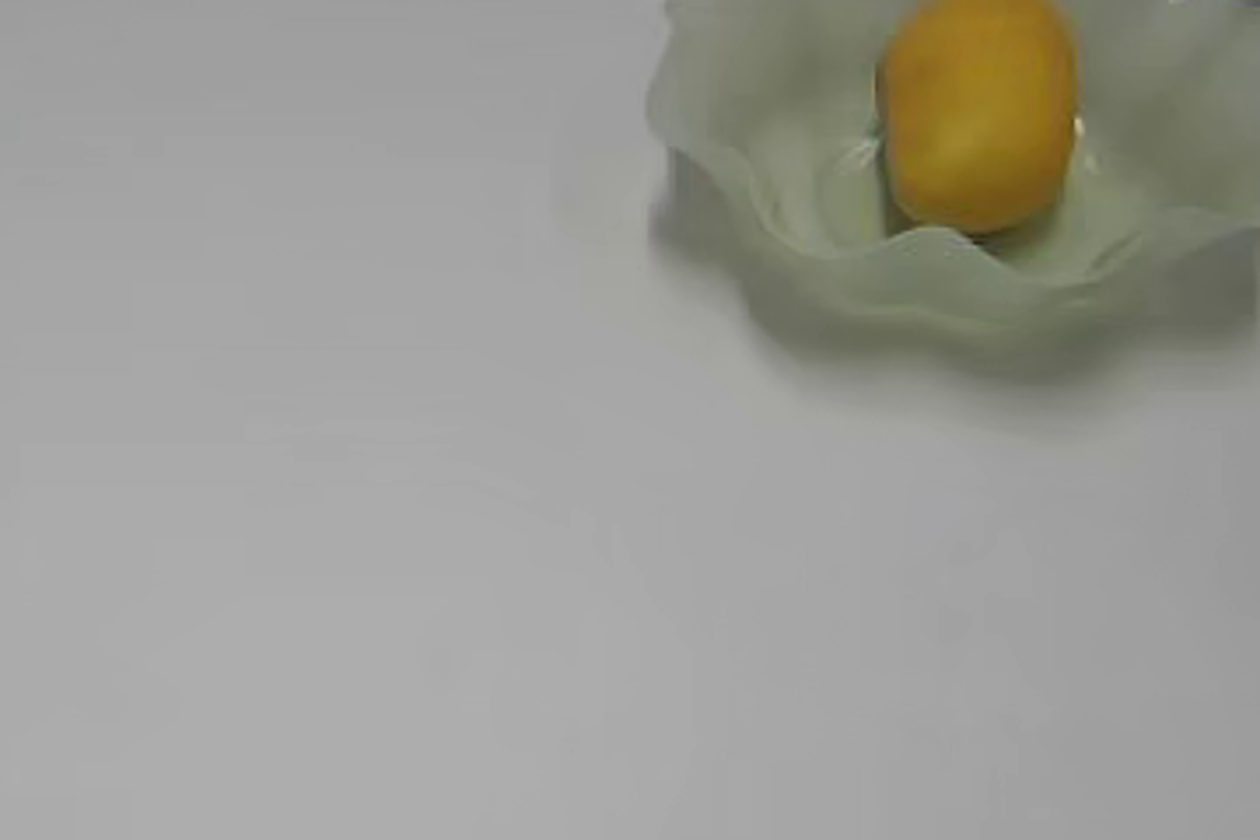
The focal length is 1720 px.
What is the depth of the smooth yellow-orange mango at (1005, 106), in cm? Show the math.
True size ≈ 6.0 cm
Endpoints: (883, 106), (1076, 106)
Size in the image = 1076 − 883 = 193 px
Depth = focal length × true size / size in the image = 1720 × 6.0 / 193 = 53.5 cm
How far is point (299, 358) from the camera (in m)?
0.541
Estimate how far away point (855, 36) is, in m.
0.619
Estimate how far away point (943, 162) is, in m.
0.546
